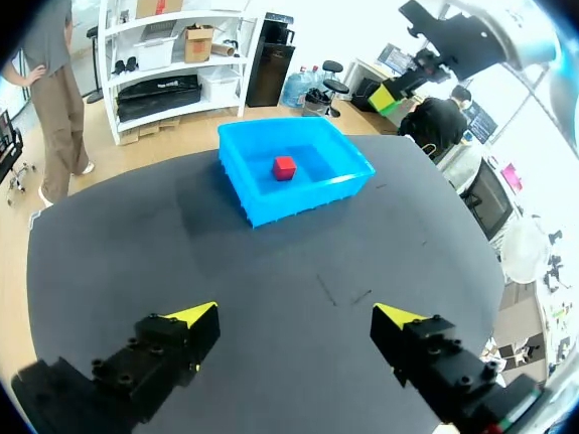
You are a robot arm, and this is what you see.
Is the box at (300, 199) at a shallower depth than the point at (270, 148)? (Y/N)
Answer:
Y
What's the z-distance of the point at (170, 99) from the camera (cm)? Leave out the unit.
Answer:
125.1
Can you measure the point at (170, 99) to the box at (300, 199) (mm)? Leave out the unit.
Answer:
1594
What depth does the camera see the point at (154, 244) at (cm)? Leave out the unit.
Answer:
24.7
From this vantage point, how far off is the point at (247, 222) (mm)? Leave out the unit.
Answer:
306
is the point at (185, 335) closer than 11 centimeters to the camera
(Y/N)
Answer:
Y
